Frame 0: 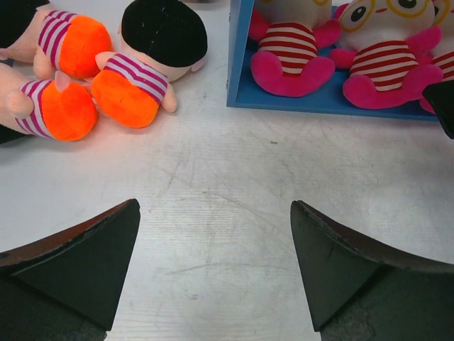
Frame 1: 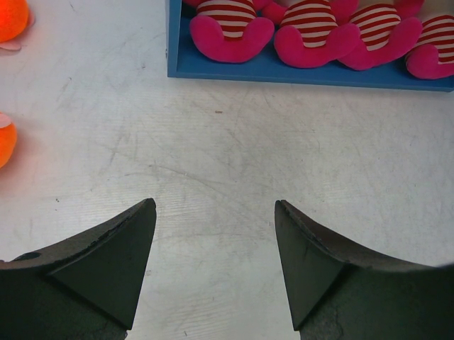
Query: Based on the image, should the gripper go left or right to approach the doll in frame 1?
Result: right
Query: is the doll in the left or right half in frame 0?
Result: left
